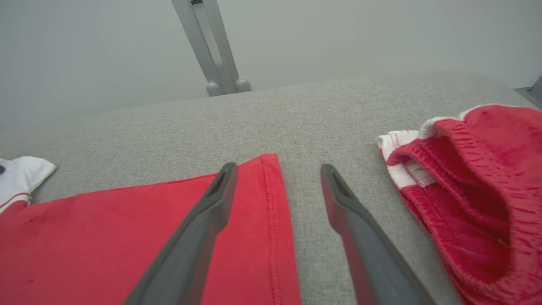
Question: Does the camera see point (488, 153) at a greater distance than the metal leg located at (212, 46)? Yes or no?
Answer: No.

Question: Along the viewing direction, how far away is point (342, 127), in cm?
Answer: 22.3 cm.

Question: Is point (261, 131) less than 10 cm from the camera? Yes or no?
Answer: No.

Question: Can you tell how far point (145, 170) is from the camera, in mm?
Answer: 219 mm.

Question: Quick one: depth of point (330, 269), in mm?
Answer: 137 mm.

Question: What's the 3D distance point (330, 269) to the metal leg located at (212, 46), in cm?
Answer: 56.1 cm.

